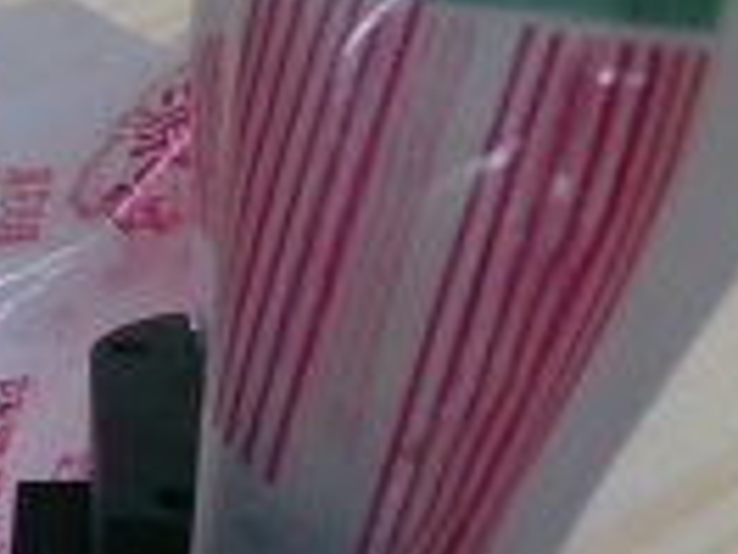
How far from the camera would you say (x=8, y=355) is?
0.123 m

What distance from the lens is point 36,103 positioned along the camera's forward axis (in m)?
0.180

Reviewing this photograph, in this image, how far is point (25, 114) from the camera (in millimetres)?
177

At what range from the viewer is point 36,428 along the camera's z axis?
121 mm

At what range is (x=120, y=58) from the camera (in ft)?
0.615

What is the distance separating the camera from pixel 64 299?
128 millimetres

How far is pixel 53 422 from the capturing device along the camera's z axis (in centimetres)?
12.2

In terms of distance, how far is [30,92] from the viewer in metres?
0.181
